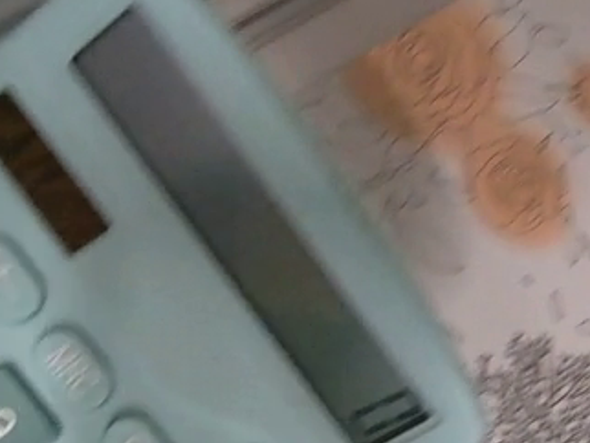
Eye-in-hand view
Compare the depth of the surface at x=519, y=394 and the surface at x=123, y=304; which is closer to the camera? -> The surface at x=123, y=304
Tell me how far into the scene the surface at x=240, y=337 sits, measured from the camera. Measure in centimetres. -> Around 14.3 cm
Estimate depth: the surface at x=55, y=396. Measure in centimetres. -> Around 14.2 cm
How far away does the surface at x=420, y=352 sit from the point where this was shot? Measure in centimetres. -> Around 13.5 cm
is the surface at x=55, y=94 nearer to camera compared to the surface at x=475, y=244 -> Yes
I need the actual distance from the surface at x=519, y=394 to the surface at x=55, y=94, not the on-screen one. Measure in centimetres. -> Around 13.4 cm
